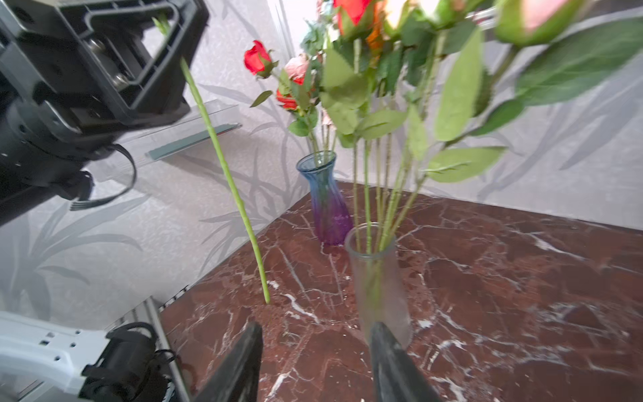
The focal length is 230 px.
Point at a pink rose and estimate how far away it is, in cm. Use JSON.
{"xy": [295, 69], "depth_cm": 52.5}
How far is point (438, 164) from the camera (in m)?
0.196
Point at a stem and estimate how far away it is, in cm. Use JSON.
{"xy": [184, 64], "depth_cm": 15.8}
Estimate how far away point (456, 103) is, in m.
0.164
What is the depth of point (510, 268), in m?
0.431
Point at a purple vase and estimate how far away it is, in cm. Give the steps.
Location: (333, 222)
Endpoints: (314, 153), (336, 244)
Apparent size = √((336 − 314)² + (244 − 153)²) = 94 px
Actual size ≈ 23.4 cm
Distance from the camera = focal length × actual size / apparent size = 230 × 23.4 / 94 = 57.3 cm
